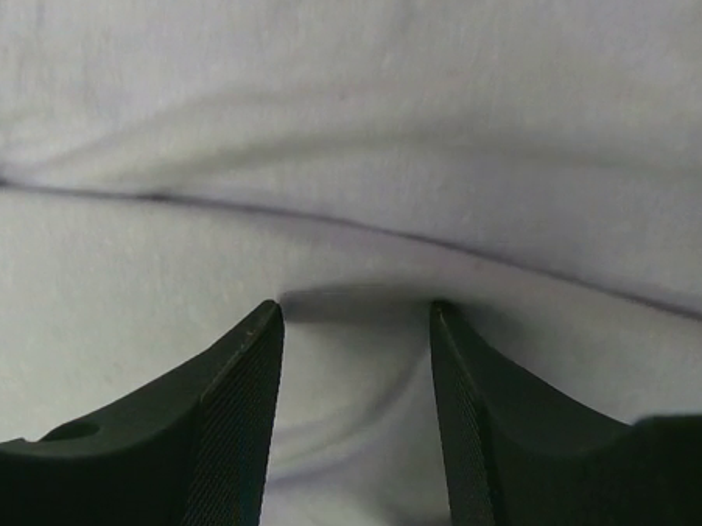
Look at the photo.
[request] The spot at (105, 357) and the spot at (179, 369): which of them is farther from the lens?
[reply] spot at (105, 357)
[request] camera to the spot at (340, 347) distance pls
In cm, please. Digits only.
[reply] 16.6
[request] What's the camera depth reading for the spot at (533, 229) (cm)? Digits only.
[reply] 13.8
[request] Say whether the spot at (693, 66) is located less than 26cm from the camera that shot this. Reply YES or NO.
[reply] YES
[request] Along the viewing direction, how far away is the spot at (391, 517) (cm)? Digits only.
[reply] 17.7
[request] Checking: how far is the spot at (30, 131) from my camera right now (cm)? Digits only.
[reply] 18.4
